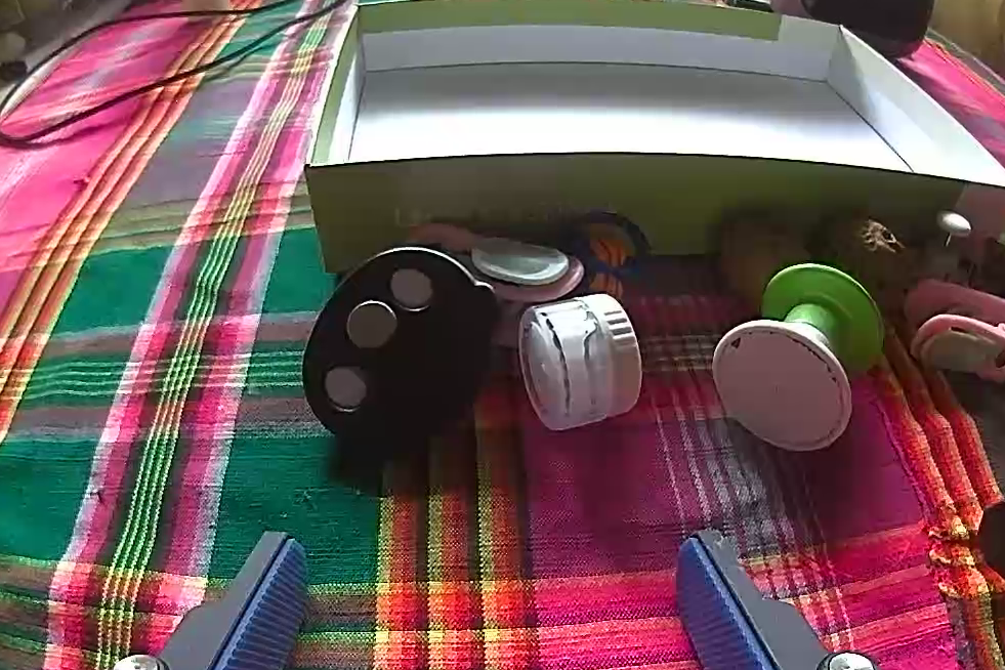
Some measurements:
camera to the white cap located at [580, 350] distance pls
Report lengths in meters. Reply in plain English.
The white cap located at [580, 350] is at a depth of 0.125m.
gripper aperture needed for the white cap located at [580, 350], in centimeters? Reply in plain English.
The physical width of the white cap located at [580, 350] comes out to 2.4cm.
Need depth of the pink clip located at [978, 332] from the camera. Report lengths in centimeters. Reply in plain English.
The pink clip located at [978, 332] appears at a camera distance of 14.1cm.
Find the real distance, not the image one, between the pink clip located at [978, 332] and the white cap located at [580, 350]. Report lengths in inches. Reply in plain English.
Taking depth into account, the pink clip located at [978, 332] and the white cap located at [580, 350] are 4.8in apart.
